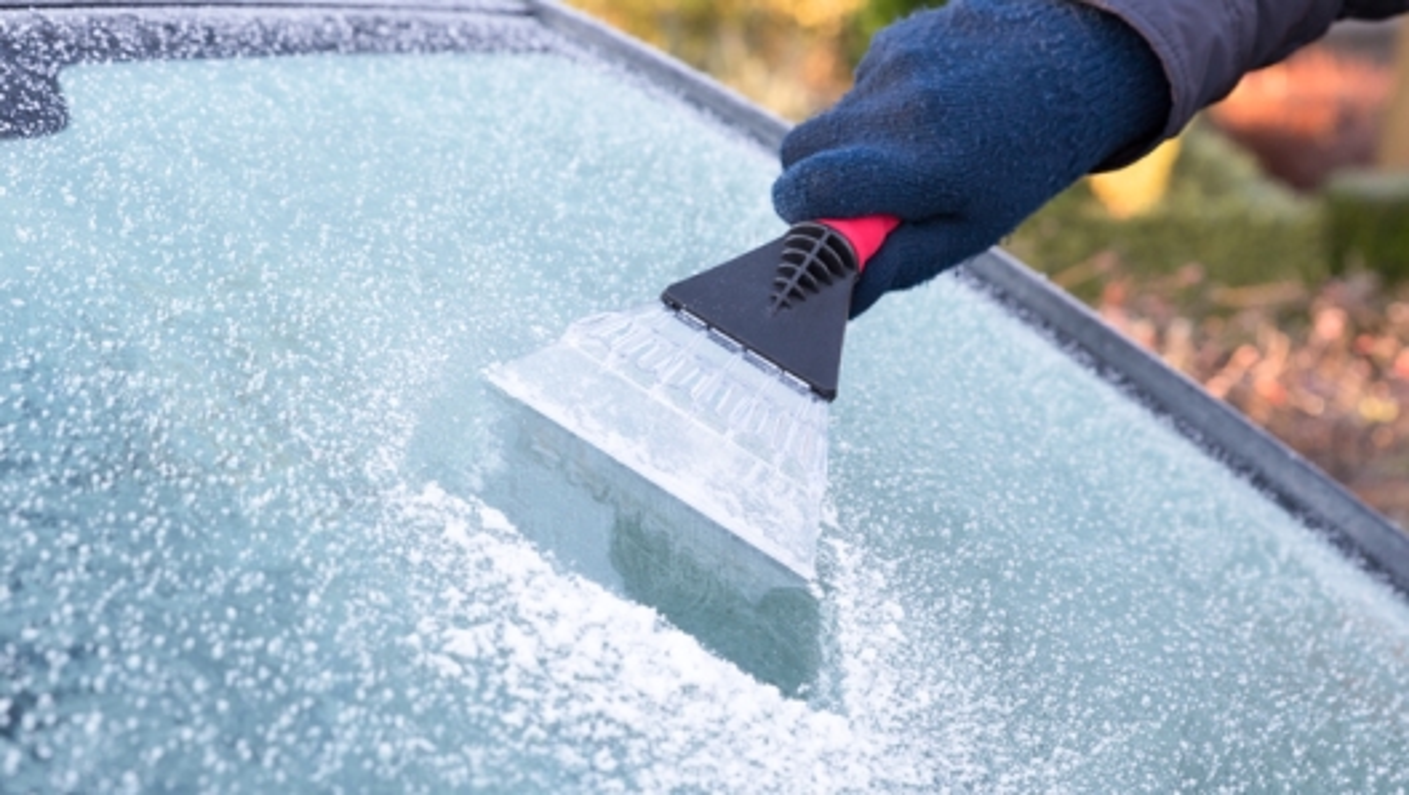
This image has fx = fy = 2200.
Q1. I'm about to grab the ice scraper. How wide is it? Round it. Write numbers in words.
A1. Eleven centimetres.

